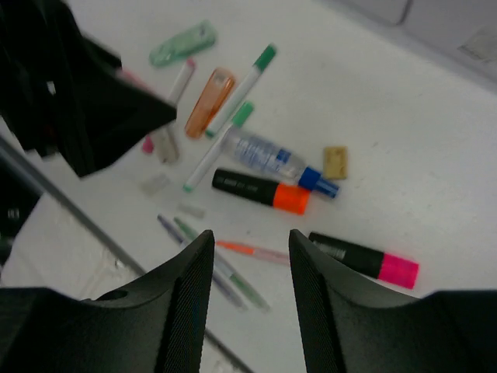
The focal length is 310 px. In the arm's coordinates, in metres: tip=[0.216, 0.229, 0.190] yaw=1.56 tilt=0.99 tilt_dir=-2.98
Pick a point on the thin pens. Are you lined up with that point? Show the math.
Thin pens: at (233, 272)
Where the gripper would land if lowered vertically: (297, 223)
Error right in the image ~ -0.070 m
Error up in the image ~ -0.053 m
Image right, in the arm's axes = (cos(yaw), sin(yaw)) = (cos(1.56), sin(1.56)) = (0.011, 1.000)
Image up, in the arm's axes = (-sin(yaw), cos(yaw)) = (-1.000, 0.011)
Move = error right * image right + error up * image up = -0.070 * (0.011, 1.000) + (-0.053) * (-1.000, 0.011) = (0.052, -0.071) m
New position = tip + move = (0.216, 0.229) + (0.052, -0.071) = (0.268, 0.158) m
Distance to move = sqrt(0.052**2 + (-0.071)**2) = 0.088 m
Lined up (within 0.02 m)? 0.088 >= 0.02, so no
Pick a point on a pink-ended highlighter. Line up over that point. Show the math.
Pink-ended highlighter: at (365, 260)
Where the gripper would land if lowered vertically: (297, 223)
Error right in the image ~ 0.065 m
Error up in the image ~ -0.034 m
Image right, in the arm's axes = (cos(yaw), sin(yaw)) = (cos(1.56), sin(1.56)) = (0.011, 1.000)
Image up, in the arm's axes = (-sin(yaw), cos(yaw)) = (-1.000, 0.011)
Move = error right * image right + error up * image up = 0.065 * (0.011, 1.000) + (-0.034) * (-1.000, 0.011) = (0.035, 0.065) m
New position = tip + move = (0.216, 0.229) + (0.035, 0.065) = (0.251, 0.294) m
Distance to move = sqrt(0.035**2 + 0.065**2) = 0.074 m
Already lined up (within 0.02 m)? 0.074 >= 0.02, so no
